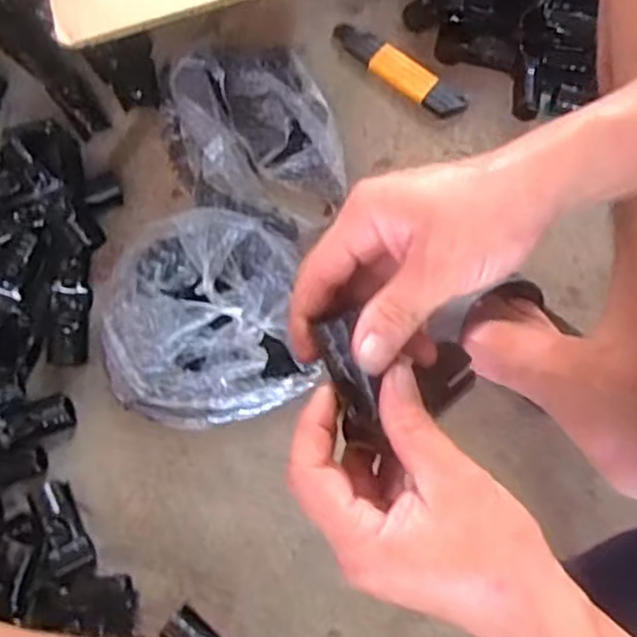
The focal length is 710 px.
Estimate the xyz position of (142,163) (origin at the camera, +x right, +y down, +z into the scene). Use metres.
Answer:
(-0.178, -0.158, 0.721)

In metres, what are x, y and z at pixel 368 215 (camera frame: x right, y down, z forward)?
(0.025, -0.051, 0.349)

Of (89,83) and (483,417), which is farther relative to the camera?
(89,83)

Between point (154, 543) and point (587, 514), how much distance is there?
1.282 feet

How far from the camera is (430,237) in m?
0.333

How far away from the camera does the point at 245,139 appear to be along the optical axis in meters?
0.694

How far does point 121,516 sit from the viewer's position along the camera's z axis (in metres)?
0.646

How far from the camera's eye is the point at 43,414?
25.54 inches

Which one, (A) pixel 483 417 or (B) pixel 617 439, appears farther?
(A) pixel 483 417

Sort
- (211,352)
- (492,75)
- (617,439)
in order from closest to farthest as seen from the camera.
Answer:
(617,439) < (211,352) < (492,75)

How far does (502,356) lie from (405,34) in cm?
36.4

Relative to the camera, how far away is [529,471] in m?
0.639

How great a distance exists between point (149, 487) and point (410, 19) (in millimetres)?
534

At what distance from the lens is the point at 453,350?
0.402m

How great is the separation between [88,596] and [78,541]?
0.047 meters

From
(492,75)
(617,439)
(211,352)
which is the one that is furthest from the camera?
(492,75)

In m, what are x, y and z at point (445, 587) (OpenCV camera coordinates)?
(0.056, 0.118, 0.310)

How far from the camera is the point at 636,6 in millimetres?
444

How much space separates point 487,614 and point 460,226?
17.5 cm

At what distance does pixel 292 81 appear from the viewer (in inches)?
28.07

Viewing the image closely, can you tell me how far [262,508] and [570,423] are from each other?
0.908 ft

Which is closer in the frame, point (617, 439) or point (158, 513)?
point (617, 439)

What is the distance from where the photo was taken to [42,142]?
2.326ft
